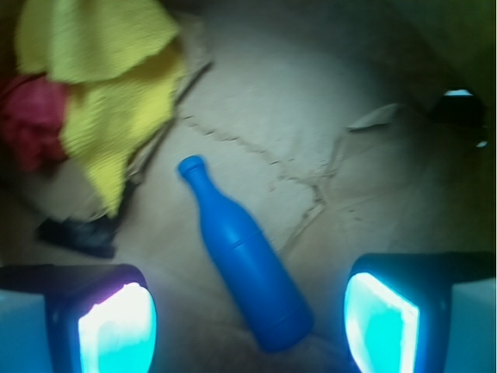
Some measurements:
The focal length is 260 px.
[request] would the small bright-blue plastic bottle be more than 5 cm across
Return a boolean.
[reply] false
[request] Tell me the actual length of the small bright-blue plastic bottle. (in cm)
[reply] 11
